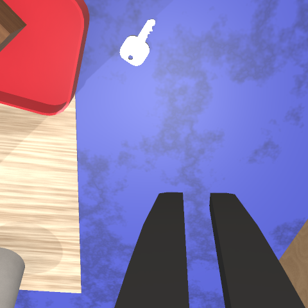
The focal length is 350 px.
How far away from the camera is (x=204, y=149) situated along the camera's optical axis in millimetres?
332

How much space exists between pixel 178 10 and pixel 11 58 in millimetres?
140

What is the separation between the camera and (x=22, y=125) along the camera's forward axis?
0.324 m

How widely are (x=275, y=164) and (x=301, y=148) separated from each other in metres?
0.029

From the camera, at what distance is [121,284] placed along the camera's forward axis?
43.0 cm

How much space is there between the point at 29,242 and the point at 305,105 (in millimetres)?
320

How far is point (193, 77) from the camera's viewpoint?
297 millimetres

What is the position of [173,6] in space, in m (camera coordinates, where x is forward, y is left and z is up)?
(0.269, -0.015, 0.113)

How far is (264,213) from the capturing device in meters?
0.369

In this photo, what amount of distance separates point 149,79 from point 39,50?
9.1 centimetres

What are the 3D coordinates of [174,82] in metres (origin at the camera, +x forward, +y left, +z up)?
(0.300, -0.018, 0.061)

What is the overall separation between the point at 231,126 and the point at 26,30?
0.189 metres

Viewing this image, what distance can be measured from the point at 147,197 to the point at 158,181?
22 millimetres

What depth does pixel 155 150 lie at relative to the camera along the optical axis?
0.334m

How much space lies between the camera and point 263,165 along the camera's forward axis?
13.33 inches

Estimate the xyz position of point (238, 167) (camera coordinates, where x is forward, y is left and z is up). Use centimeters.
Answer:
(34.1, -8.3, -1.4)

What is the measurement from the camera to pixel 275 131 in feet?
1.049

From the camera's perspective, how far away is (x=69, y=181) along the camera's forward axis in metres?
0.353
